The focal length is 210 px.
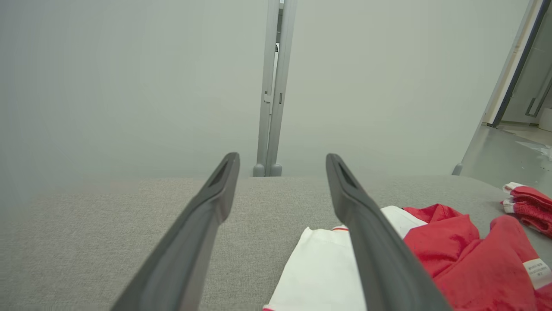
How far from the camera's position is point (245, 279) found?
0.23m

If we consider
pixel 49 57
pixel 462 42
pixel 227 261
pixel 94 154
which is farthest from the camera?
pixel 462 42

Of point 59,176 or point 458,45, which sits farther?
point 458,45

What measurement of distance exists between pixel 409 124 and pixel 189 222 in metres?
0.97

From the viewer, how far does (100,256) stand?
0.23 m

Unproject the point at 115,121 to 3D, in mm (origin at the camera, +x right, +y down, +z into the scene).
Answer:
(-474, -82, 609)

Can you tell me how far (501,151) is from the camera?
98.76 inches

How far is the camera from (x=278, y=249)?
269mm

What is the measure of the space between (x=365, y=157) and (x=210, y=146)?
611 millimetres

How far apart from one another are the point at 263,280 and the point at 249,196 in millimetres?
160

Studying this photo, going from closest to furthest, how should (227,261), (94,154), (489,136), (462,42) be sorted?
1. (227,261)
2. (94,154)
3. (462,42)
4. (489,136)

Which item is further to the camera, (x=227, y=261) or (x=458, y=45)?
(x=458, y=45)

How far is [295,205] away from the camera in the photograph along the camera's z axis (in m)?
0.36

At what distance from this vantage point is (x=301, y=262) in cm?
23.4

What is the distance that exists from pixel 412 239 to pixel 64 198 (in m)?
0.52

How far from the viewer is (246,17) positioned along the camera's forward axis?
576 millimetres

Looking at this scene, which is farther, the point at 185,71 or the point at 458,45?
the point at 458,45

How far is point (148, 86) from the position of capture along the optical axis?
1.943 feet

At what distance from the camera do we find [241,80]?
641mm

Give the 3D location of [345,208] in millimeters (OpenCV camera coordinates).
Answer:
(26, 22, 80)

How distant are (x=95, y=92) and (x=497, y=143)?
4.17 metres

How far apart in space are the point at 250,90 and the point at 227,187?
611mm

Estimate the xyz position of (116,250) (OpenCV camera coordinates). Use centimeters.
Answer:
(-19.1, 12.2, 24.4)
